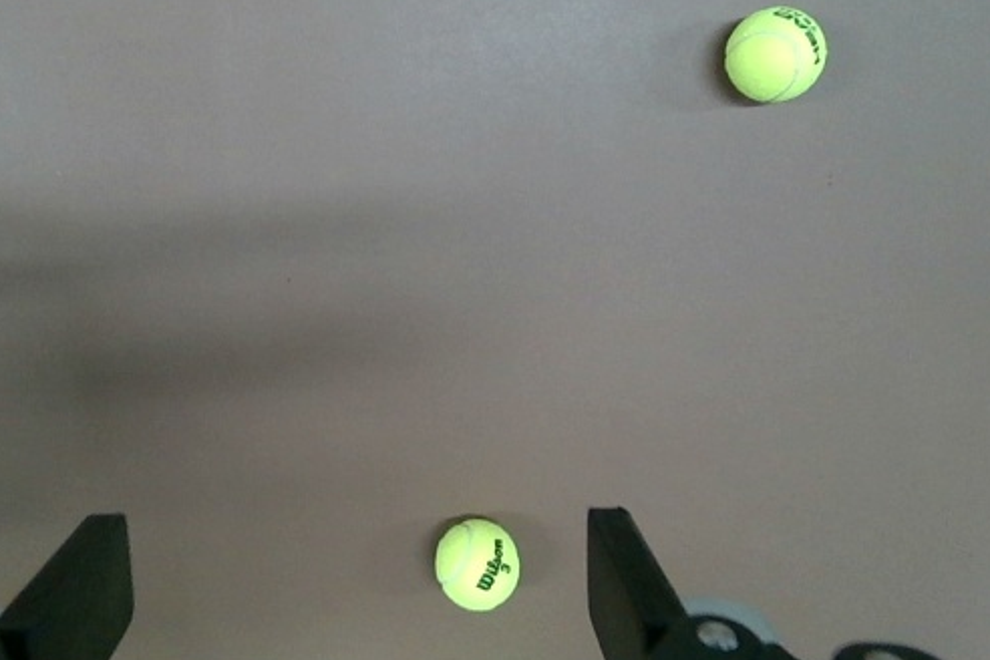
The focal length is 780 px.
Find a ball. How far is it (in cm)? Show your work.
Location: (775, 53)
Opposite edges: (743, 21), (809, 88)
Span in the image = sqrt((809 - 743)**2 + (88 - 21)**2) = 94 px
True span ~ 6.6 cm
Depth = focal length * true span / span in the image = 780 * 6.6 / 94 = 54.8 cm
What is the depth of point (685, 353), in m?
0.629
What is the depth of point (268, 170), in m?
0.606
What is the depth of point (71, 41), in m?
0.589
